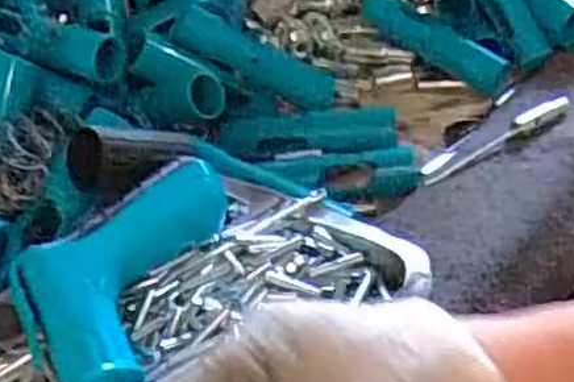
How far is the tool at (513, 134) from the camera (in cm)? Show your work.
Edges: (421, 175), (569, 103)
True size across the view ≈ 10.4 cm
Apparent size = √((569 - 421)² + (175 - 103)²) = 165 px
Focal length ≈ 840 px
Distance from the camera = focal length × true size / apparent size = 840 × 10.4 / 165 = 52.9 cm
